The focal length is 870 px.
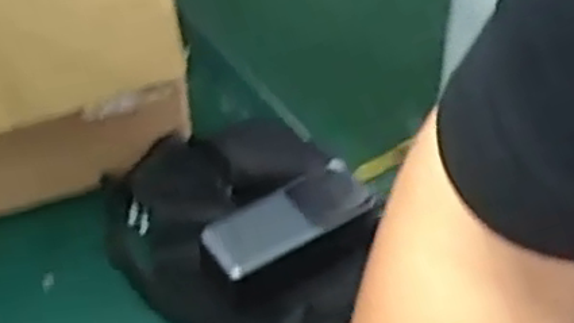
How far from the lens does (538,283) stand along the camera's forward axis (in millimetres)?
292

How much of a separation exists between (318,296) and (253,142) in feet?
0.533

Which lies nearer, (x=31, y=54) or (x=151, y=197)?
(x=31, y=54)

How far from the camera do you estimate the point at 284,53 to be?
212.4cm

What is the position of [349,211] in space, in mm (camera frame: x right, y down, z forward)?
(47, 38, 655)

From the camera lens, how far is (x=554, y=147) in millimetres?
266

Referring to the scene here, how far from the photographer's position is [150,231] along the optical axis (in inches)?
27.24

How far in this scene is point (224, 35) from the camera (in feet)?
6.605

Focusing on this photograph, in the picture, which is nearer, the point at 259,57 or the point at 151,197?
the point at 151,197

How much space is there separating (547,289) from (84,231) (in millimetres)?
491

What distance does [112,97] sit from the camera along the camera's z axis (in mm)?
612

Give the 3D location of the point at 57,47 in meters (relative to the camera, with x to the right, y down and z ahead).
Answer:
(-0.153, -0.076, 0.579)

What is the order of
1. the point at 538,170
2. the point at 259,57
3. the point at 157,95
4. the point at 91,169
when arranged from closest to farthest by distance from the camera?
the point at 538,170 < the point at 157,95 < the point at 91,169 < the point at 259,57

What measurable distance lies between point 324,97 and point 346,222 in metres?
1.593

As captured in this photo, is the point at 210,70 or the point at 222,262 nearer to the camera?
the point at 222,262

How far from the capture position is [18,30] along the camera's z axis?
1.844 ft

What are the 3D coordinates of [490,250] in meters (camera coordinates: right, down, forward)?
(0.067, 0.029, 0.290)

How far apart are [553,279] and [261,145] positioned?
0.452m

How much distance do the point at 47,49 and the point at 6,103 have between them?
0.048m

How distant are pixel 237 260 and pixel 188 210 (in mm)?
106

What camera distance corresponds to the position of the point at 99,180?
71.2cm

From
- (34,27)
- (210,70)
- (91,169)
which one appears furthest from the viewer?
(210,70)

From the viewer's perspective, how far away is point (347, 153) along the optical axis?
7.454ft
